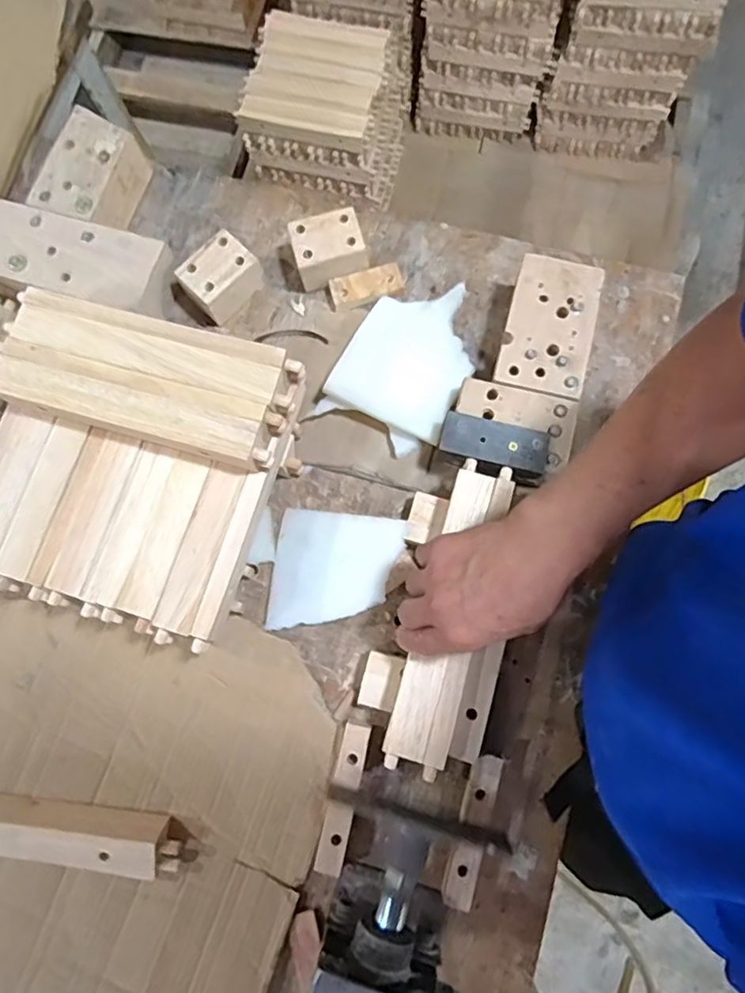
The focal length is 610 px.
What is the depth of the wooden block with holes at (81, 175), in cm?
67.5
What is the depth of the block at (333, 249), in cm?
64.3
